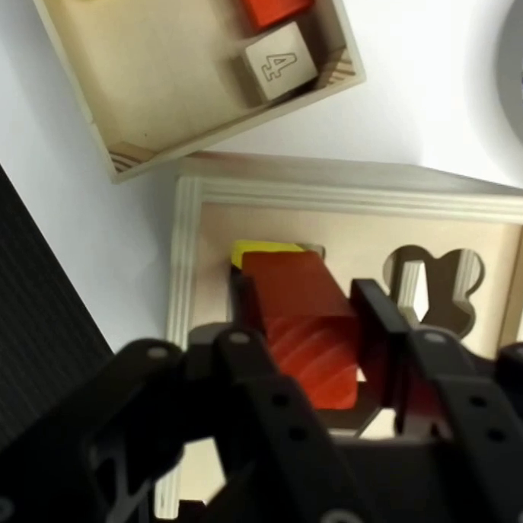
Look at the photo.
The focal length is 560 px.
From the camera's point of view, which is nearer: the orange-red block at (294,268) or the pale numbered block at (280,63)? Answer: the orange-red block
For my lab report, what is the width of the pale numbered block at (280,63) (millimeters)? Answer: 30mm
